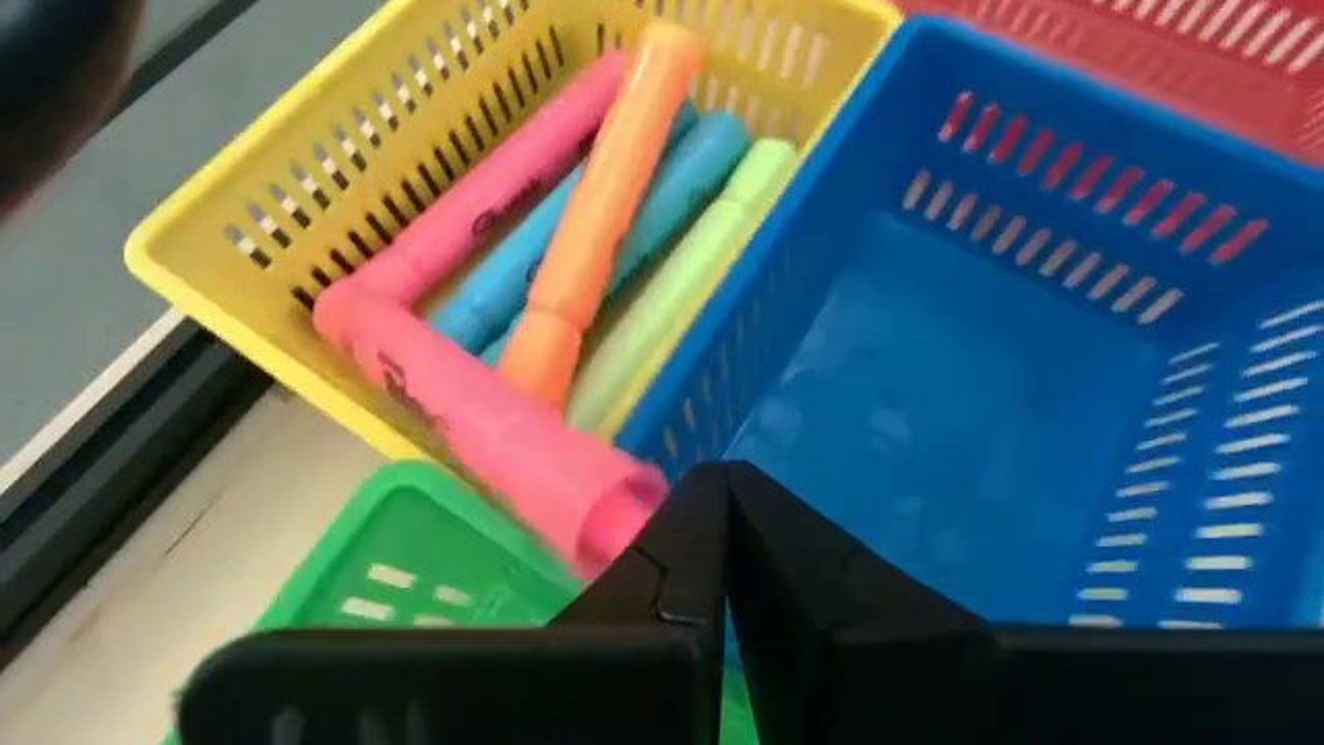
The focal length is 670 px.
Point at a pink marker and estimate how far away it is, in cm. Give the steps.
Location: (522, 168)
Endpoints: (482, 161), (520, 204)
Apparent span = sqrt((520 - 482)^2 + (204 - 161)^2) = 57 px
Real span ≈ 1.6 cm
Depth = focal length * real span / apparent span = 670 * 1.6 / 57 = 18.8 cm
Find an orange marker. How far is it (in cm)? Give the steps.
Location: (567, 290)
Endpoints: (571, 197), (630, 222)
Apparent span = sqrt((630 - 571)^2 + (222 - 197)^2) = 64 px
Real span ≈ 1.6 cm
Depth = focal length * real span / apparent span = 670 * 1.6 / 64 = 16.8 cm
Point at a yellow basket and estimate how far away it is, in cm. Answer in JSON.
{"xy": [439, 75], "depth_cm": 17.9}
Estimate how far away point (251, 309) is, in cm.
15.6
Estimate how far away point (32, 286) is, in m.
1.19
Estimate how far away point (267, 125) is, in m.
0.15
